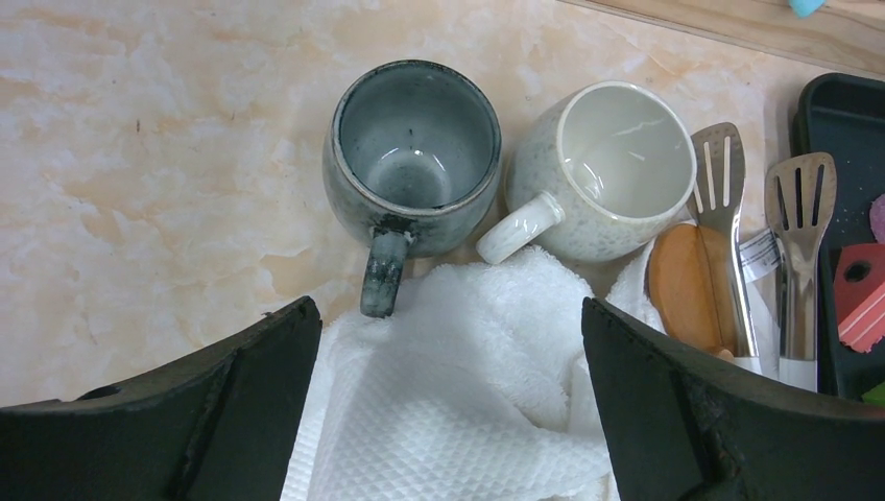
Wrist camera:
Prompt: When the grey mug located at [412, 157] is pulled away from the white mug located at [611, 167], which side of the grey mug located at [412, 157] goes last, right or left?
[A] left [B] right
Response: B

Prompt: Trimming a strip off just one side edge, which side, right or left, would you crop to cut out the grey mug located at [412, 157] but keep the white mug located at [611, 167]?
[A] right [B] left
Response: B

